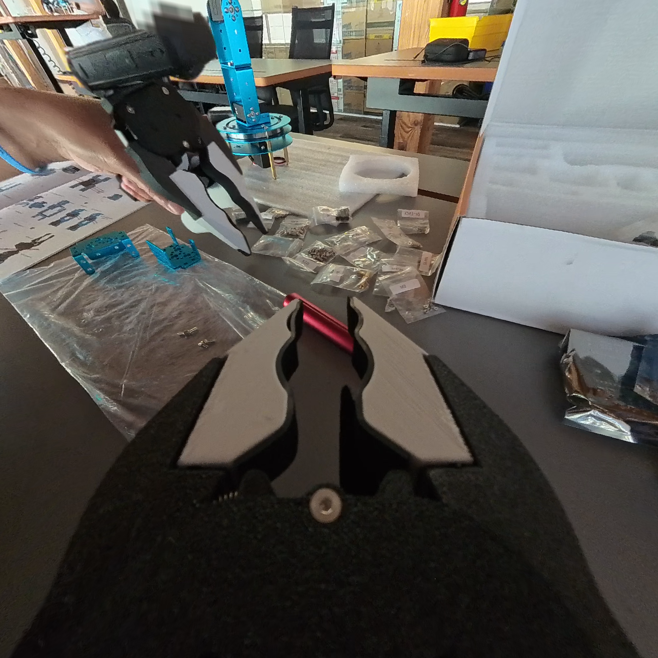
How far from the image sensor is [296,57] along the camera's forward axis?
2149mm

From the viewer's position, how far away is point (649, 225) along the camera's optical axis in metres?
0.225

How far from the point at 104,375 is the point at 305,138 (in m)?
0.652

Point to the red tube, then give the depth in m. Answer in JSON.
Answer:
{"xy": [326, 326], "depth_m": 0.232}

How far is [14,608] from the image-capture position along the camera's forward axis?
0.136 meters

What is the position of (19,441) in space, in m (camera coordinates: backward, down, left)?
(-0.192, 0.078, 0.215)

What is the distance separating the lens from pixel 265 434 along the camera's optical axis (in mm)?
69

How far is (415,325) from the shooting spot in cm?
24.8

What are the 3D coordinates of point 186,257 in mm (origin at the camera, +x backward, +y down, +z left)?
(-335, -87, 173)

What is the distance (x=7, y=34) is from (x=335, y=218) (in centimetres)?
479.6

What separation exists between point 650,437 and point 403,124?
277.9 centimetres

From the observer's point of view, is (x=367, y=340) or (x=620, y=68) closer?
(x=367, y=340)

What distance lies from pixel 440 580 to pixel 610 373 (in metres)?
0.223

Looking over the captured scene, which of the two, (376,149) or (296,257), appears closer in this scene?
(296,257)

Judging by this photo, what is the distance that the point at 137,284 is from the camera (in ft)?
0.996

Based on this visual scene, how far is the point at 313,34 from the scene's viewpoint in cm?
199.7

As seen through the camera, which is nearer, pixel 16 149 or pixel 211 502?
pixel 211 502

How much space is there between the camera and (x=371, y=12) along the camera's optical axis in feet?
10.309
